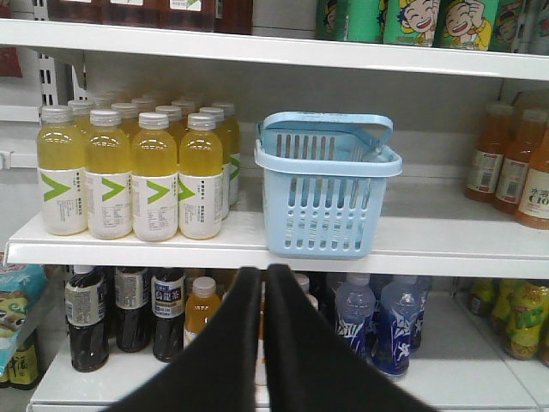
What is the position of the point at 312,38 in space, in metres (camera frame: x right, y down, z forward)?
(0.095, -0.297, 0.838)

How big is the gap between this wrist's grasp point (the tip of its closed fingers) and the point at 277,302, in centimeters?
2.7

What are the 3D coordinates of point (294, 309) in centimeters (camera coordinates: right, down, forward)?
(0.6, 2.6, 9.1)

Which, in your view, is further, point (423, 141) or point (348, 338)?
point (423, 141)

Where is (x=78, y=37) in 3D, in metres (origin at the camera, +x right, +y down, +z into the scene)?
(-0.219, -0.180, 0.506)

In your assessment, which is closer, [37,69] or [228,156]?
[228,156]

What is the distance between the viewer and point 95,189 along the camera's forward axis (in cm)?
58.5

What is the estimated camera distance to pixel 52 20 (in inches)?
21.59

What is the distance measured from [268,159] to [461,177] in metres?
0.61

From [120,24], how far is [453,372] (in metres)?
0.83

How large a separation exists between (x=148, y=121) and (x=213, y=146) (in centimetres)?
9.2

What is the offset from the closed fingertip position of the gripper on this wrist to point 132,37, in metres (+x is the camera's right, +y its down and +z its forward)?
(-0.157, -0.211, 0.389)

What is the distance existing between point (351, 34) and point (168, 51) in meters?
0.27

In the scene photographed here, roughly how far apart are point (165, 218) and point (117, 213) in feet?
0.22

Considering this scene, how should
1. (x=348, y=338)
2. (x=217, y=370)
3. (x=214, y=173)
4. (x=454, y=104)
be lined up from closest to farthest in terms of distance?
(x=217, y=370), (x=214, y=173), (x=348, y=338), (x=454, y=104)

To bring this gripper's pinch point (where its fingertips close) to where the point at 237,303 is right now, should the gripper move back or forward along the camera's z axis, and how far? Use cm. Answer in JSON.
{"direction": "back", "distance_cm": 2.7}

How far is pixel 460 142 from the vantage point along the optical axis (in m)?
0.94

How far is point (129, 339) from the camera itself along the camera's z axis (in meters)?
0.80

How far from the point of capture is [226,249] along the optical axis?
61.9cm

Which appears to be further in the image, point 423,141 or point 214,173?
point 423,141

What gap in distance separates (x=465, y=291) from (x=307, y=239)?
65.8 centimetres

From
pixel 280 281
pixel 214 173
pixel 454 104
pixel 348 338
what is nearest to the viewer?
pixel 280 281

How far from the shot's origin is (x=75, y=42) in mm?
508

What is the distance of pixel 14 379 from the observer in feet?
3.31

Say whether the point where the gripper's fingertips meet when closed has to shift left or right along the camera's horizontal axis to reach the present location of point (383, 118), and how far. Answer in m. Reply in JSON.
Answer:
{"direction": "right", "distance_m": 0.151}

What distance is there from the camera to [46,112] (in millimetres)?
569

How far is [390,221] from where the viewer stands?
0.75 meters
